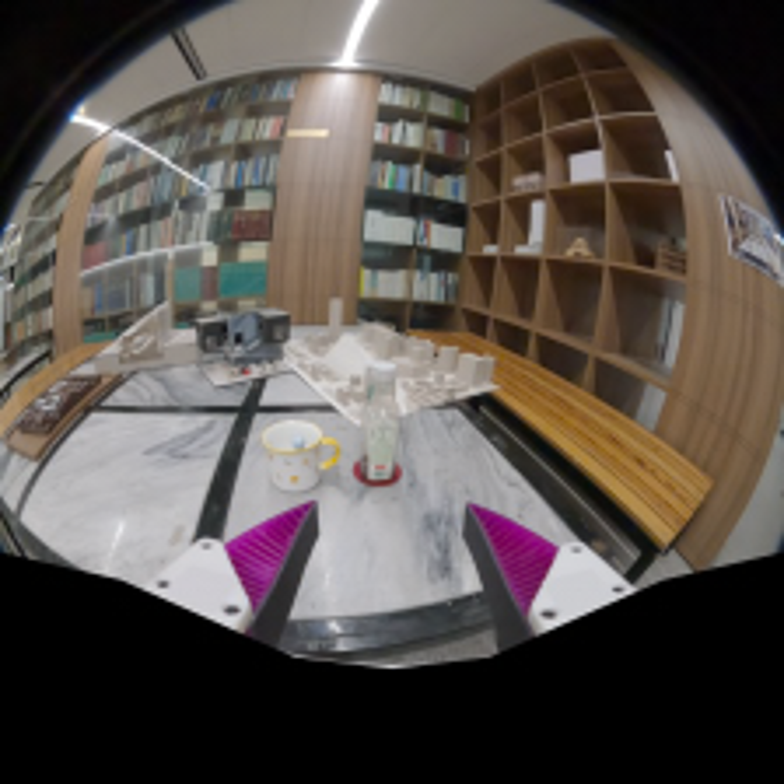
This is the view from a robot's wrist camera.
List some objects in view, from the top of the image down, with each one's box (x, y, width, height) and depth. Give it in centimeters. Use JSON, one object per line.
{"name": "wooden bookshelf", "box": [357, 77, 143, 252], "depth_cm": 305.5}
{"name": "white architectural model", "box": [94, 304, 106, 70], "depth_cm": 91.0}
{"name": "white architectural model", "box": [287, 326, 210, 101], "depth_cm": 104.0}
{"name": "wooden bench", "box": [413, 332, 297, 218], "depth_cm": 65.3}
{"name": "clear glass bottle", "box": [364, 364, 35, 119], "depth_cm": 47.4}
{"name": "white mug", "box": [262, 420, 78, 74], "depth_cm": 50.2}

